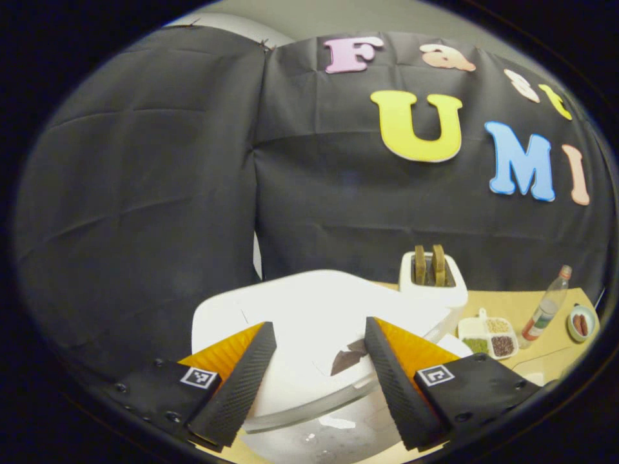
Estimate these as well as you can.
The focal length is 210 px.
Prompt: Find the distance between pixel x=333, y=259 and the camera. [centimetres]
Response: About 82.3cm.

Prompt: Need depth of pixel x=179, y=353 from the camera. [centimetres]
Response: About 61.9cm.

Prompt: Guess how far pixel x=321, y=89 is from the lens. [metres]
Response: About 0.675m.

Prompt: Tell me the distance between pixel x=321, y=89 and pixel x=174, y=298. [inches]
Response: About 44.4in.

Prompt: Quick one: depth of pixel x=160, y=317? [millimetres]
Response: About 578mm.

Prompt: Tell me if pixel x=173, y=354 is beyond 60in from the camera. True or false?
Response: False.

